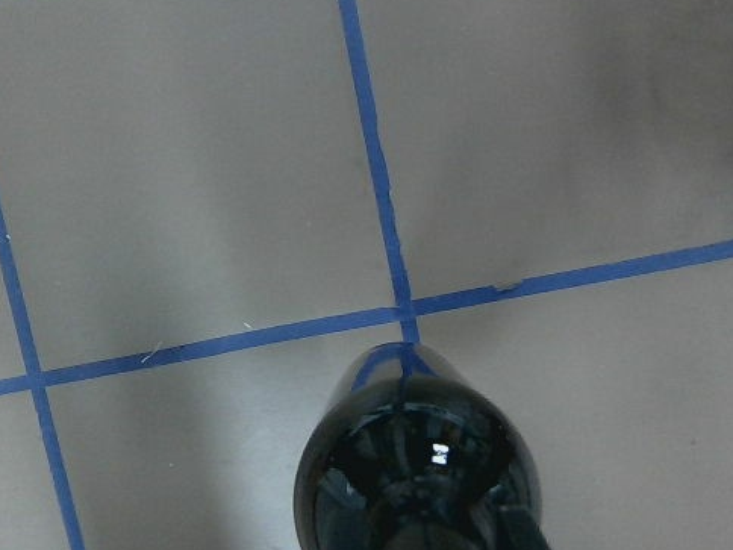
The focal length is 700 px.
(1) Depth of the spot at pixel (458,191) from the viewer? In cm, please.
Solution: Close to 41.1 centimeters.
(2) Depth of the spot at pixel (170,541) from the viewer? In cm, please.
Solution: Close to 45.2 centimeters.
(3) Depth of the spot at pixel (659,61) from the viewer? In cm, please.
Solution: Close to 39.1 centimeters.
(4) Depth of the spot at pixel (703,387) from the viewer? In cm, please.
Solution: Close to 40.5 centimeters.
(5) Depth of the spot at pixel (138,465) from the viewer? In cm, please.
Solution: Close to 45.0 centimeters.
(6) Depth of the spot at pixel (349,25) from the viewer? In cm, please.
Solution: Close to 40.9 centimeters.
